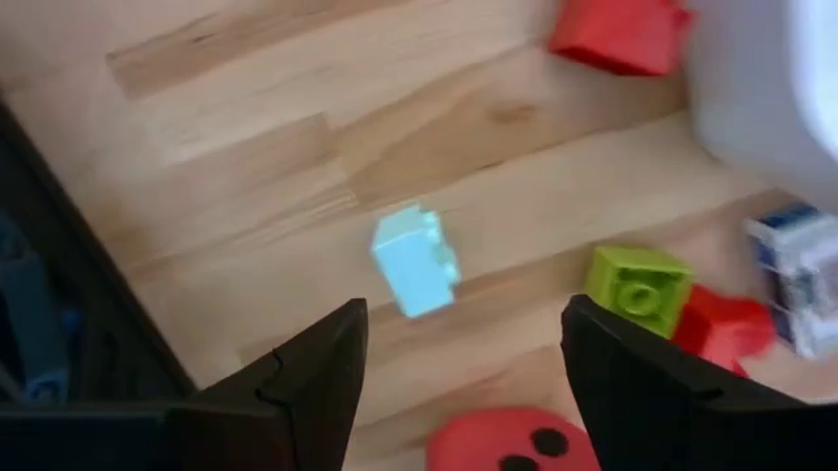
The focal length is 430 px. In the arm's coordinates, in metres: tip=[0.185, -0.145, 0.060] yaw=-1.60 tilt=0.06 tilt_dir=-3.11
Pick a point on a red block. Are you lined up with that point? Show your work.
Red block: pixel (728, 327)
Where the gripper would land: (446, 212)
Gap right in the image ≈ 0.111 m
Gap up in the image ≈ -0.038 m
Image right, in the arm's axes = (cos(yaw), sin(yaw)) = (cos(-1.60), sin(-1.60)) = (-0.029, -1.000)
Image up, in the arm's axes = (-sin(yaw), cos(yaw)) = (1.000, -0.029)
Move = gap right × image right + gap up × image up = 0.111 × (-0.029, -1.000) + (-0.038) × (1.000, -0.029) = (-0.041, -0.110) m
Target = tip + move = (0.185, -0.145) + (-0.041, -0.110) = (0.144, -0.255) m
Length of the move = √((-0.041)² + (-0.110)²) = 0.117 m
Lined up (within 0.02 m)? 0.117 ≥ 0.02, so no
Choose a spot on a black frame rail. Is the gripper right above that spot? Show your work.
Black frame rail: pixel (80, 301)
Where the gripper would land: (446, 212)
Gap right in the image ≈ -0.149 m
Gap up in the image ≈ -0.029 m
Image right, in the arm's axes = (cos(yaw), sin(yaw)) = (cos(-1.60), sin(-1.60)) = (-0.029, -1.000)
Image up, in the arm's axes = (-sin(yaw), cos(yaw)) = (1.000, -0.029)
Move = gap right × image right + gap up × image up = -0.149 × (-0.029, -1.000) + (-0.029) × (1.000, -0.029) = (-0.025, 0.150) m
Target = tip + move = (0.185, -0.145) + (-0.025, 0.150) = (0.160, 0.005) m
Length of the move = √((-0.025)² + 0.150²) = 0.152 m
Lined up (within 0.02 m)? 0.152 ≥ 0.02, so no
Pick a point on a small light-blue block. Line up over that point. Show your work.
Small light-blue block: pixel (415, 262)
Where the gripper would land: (446, 212)
Gap right in the image ≈ -0.013 m
Gap up in the image ≈ -0.009 m
Image right, in the arm's axes = (cos(yaw), sin(yaw)) = (cos(-1.60), sin(-1.60)) = (-0.029, -1.000)
Image up, in the arm's axes = (-sin(yaw), cos(yaw)) = (1.000, -0.029)
Move = gap right × image right + gap up × image up = -0.013 × (-0.029, -1.000) + (-0.009) × (1.000, -0.029) = (-0.009, 0.013) m
Target = tip + move = (0.185, -0.145) + (-0.009, 0.013) = (0.176, -0.132) m
Length of the move = √((-0.009)² + 0.013²) = 0.016 m
Lined up already (within 0.02 m)? 0.016 < 0.02, so yes
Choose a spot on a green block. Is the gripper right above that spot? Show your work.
Green block: pixel (637, 288)
Where the gripper would land: (446, 212)
Gap right in the image ≈ 0.076 m
Gap up in the image ≈ -0.025 m
Image right, in the arm's axes = (cos(yaw), sin(yaw)) = (cos(-1.60), sin(-1.60)) = (-0.029, -1.000)
Image up, in the arm's axes = (-sin(yaw), cos(yaw)) = (1.000, -0.029)
Move = gap right × image right + gap up × image up = 0.076 × (-0.029, -1.000) + (-0.025) × (1.000, -0.029) = (-0.027, -0.075) m
Target = tip + move = (0.185, -0.145) + (-0.027, -0.075) = (0.158, -0.220) m
Length of the move = √((-0.027)² + (-0.075)²) = 0.080 m
Lined up (within 0.02 m)? 0.080 ≥ 0.02, so no
